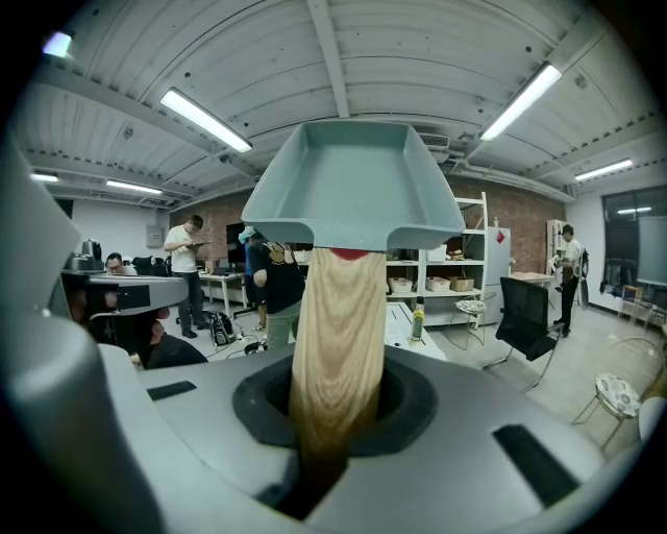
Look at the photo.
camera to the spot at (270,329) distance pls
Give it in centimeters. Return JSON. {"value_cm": 107.0}
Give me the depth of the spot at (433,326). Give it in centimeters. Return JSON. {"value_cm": 211.2}
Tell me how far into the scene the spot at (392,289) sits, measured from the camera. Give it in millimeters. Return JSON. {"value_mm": 2050}
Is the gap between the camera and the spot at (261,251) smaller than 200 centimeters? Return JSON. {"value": true}
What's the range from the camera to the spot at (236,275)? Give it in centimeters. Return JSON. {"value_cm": 275.7}
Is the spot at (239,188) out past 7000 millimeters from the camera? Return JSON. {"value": false}
